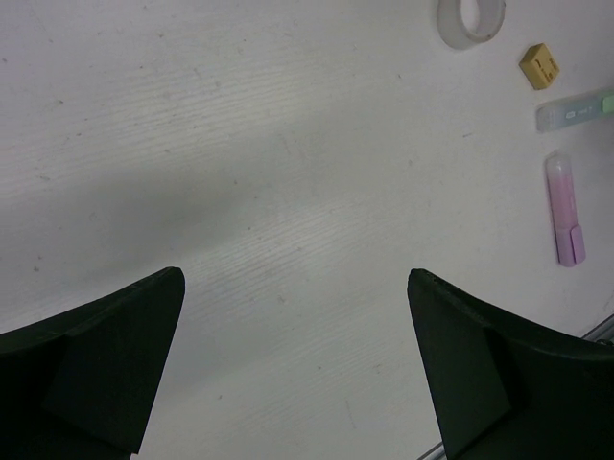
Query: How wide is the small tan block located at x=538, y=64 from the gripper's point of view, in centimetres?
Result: ~2.5 cm
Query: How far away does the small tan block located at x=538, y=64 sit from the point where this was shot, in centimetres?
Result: ~31.5 cm
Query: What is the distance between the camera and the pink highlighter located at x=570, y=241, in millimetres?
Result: ~371 mm
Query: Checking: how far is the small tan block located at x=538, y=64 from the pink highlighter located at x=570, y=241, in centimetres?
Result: ~17.5 cm
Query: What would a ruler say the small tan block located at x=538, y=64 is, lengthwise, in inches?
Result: ~1.4 in
